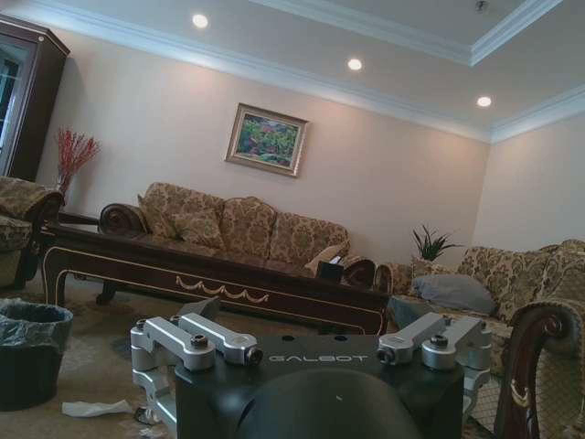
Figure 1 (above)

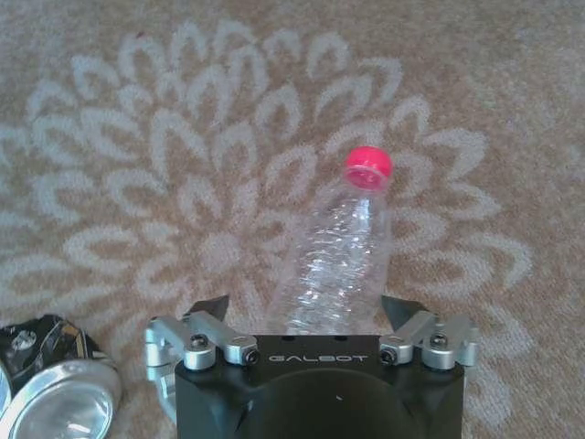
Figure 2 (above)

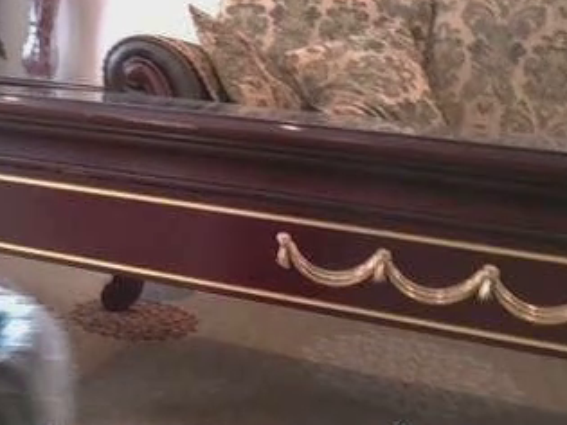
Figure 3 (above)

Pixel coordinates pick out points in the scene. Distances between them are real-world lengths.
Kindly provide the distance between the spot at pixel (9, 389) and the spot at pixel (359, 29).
2.27 m

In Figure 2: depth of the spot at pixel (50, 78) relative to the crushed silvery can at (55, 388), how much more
0.11 m

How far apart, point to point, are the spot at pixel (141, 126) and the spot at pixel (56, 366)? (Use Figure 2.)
0.19 m

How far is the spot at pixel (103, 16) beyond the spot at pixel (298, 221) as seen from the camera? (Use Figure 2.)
0.06 m

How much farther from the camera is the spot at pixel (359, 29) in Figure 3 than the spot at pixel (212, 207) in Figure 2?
2.21 m

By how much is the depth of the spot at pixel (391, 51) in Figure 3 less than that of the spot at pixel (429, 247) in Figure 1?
1.42 m

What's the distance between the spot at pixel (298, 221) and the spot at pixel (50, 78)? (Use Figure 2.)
0.25 m

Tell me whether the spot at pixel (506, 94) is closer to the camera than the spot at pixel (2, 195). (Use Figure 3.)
no

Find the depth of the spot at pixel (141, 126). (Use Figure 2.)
0.29 m

